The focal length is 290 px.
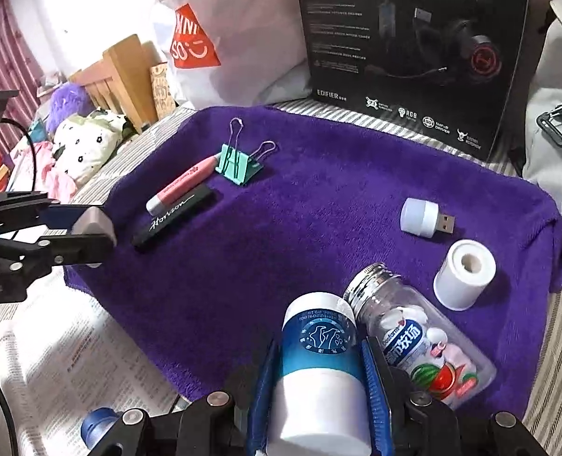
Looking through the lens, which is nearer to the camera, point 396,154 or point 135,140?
point 396,154

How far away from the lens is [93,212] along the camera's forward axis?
16.5 centimetres

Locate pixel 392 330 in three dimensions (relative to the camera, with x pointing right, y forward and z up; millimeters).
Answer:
(47, 110, -43)

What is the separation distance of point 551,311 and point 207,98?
41.6cm

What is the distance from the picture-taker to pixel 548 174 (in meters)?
0.142

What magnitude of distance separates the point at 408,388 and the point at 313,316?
0.047 metres

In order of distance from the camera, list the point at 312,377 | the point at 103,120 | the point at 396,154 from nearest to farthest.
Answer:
the point at 312,377
the point at 396,154
the point at 103,120

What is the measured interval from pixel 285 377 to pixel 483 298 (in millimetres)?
129

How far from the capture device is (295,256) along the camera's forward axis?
0.183 metres

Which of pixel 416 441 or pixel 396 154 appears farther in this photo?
pixel 396 154

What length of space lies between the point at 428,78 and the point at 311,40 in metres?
0.129

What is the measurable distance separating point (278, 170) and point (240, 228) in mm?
64

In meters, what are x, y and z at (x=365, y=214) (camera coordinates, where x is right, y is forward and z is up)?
(0.058, 0.193, 0.010)

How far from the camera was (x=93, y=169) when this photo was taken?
890mm

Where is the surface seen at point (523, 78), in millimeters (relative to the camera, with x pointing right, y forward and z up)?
(183, 145, 133)

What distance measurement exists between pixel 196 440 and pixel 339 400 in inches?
1.78

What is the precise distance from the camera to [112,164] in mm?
364

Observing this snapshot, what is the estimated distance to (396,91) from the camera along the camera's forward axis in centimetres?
23.9

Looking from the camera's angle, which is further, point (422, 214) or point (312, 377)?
point (422, 214)

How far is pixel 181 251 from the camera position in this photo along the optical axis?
0.210m

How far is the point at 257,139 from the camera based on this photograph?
26.6cm

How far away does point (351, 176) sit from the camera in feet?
0.718

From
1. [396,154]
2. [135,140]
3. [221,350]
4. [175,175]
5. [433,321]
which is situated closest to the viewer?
[433,321]
